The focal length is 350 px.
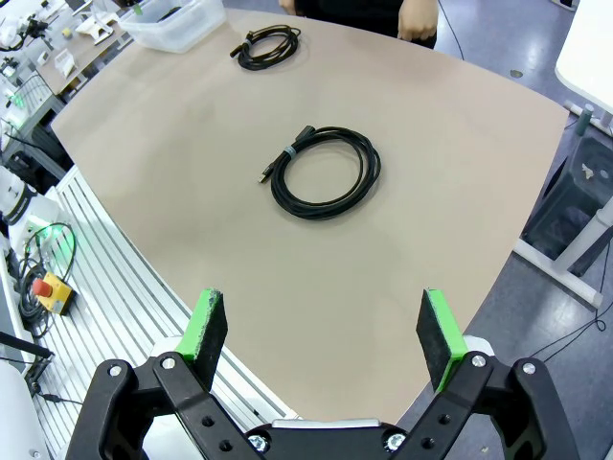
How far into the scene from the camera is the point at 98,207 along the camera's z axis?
808mm

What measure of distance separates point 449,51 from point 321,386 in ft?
6.816

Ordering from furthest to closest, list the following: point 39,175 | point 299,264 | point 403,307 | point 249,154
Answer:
point 39,175, point 249,154, point 299,264, point 403,307

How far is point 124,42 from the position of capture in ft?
5.327

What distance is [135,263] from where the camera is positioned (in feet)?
2.258

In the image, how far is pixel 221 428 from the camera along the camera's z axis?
0.071 metres

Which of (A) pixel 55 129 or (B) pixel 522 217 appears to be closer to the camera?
(B) pixel 522 217

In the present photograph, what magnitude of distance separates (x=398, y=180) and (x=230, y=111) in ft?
1.107

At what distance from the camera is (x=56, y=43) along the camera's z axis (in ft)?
5.698

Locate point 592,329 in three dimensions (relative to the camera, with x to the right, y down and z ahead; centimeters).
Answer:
(109.1, 35.6, 97.4)

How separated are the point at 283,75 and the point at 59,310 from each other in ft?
2.368

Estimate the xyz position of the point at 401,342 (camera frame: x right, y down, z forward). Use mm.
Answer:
(103, 116, 358)

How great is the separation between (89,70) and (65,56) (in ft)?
1.135

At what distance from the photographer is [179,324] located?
598 mm

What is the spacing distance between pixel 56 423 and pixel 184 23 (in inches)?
39.05

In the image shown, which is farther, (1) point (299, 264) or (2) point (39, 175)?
(2) point (39, 175)

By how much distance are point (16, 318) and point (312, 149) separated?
84.3 centimetres

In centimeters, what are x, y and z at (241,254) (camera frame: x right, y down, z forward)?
(-8.8, 2.4, 45.6)

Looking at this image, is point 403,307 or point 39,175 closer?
point 403,307

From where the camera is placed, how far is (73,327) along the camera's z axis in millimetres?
659

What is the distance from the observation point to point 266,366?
0.382 m

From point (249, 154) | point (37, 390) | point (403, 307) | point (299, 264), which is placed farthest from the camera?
point (37, 390)

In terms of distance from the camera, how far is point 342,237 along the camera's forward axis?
431 millimetres
